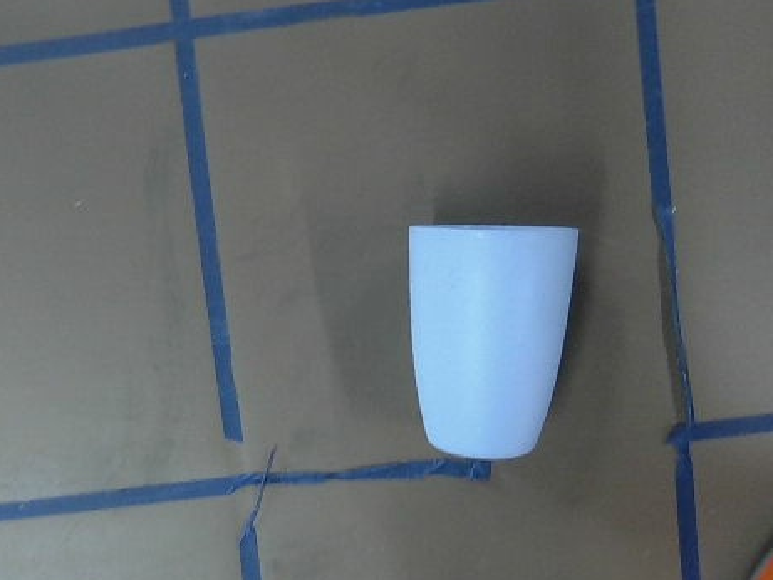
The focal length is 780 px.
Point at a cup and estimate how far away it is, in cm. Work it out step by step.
Location: (490, 285)
Endpoints: (493, 225), (493, 458)
Size in pixels = 458 - 225 = 233 px
Actual size ≈ 10.8 cm
Depth = focal length × actual size / size in pixels = 780 × 10.8 / 233 = 36.2 cm
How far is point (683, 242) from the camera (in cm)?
40.8
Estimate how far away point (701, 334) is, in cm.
41.2
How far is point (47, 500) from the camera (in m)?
0.427
